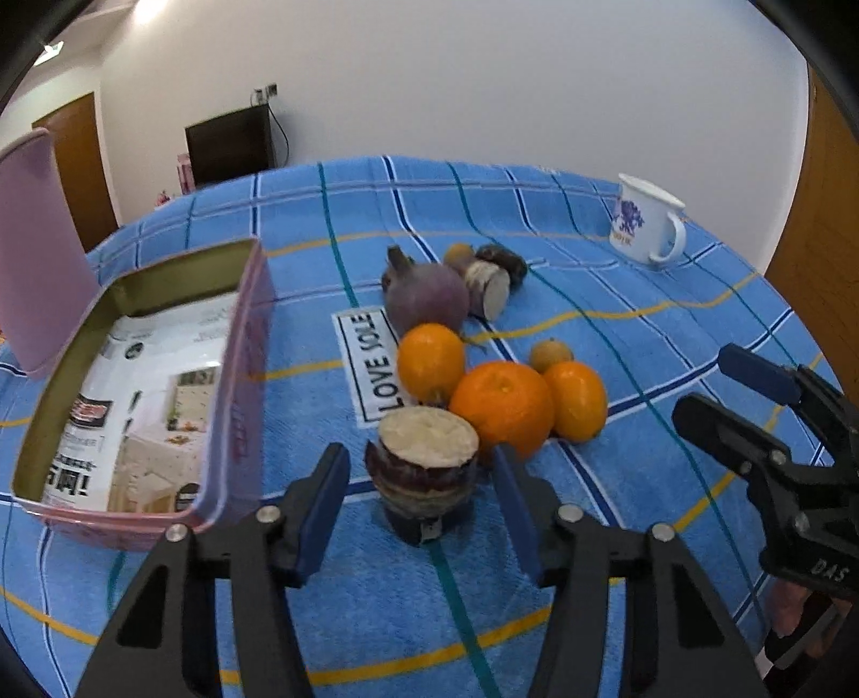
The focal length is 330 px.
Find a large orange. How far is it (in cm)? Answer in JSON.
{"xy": [502, 398], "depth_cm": 12.9}
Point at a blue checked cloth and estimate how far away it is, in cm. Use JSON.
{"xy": [445, 619], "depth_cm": 9.4}
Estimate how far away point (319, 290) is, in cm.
23.6
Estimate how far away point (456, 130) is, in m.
1.051
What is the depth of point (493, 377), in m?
0.135
